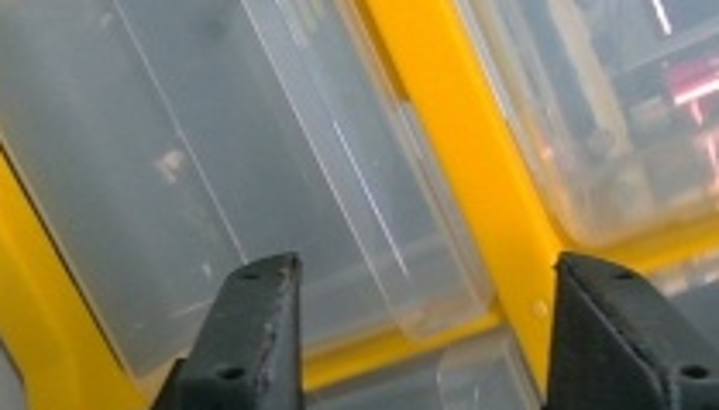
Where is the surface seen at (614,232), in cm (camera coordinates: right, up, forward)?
(4.2, -0.5, 12.2)

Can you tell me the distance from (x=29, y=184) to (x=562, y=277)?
0.109m

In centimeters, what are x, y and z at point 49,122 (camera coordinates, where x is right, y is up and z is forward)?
(-6.1, 1.6, 15.0)

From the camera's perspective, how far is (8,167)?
0.153m

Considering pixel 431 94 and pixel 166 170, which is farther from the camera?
pixel 166 170

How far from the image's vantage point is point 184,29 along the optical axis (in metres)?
0.138

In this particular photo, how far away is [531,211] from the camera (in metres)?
0.119

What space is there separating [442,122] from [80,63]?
72 mm

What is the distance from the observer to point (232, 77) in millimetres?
138

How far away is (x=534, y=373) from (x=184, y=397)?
0.069m

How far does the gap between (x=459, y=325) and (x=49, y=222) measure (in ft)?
0.285

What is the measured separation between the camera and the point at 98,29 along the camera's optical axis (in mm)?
143

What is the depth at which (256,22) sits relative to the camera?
12.1 cm

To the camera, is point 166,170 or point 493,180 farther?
point 166,170

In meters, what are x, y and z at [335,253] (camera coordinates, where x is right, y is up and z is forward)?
(-0.004, -0.009, 0.138)

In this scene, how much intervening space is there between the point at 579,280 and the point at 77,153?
10.4 centimetres

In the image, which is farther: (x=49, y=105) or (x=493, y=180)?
(x=49, y=105)

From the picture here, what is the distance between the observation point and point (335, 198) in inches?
5.34

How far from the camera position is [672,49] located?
0.381 feet

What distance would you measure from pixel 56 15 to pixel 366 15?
0.206 ft

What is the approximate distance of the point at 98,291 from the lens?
0.508ft
